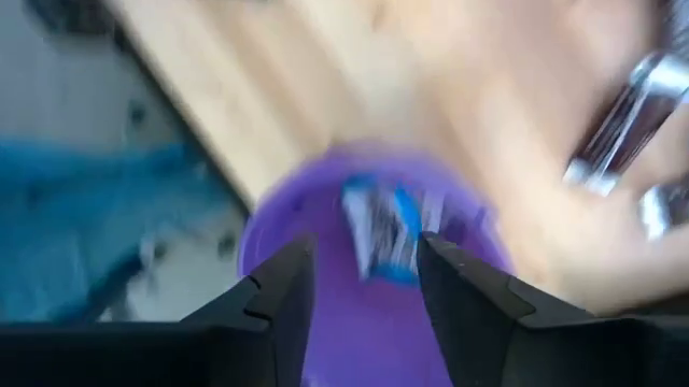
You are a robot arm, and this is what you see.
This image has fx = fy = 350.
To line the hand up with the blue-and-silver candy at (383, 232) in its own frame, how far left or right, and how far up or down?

right: 0.8 inches, down: 2.6 inches

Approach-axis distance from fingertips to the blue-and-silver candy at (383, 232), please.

approximately 5.6 inches

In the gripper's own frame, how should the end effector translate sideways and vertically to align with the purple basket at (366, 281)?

right: 0.3 inches, down: 4.1 inches

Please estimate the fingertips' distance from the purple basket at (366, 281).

approximately 6.7 inches

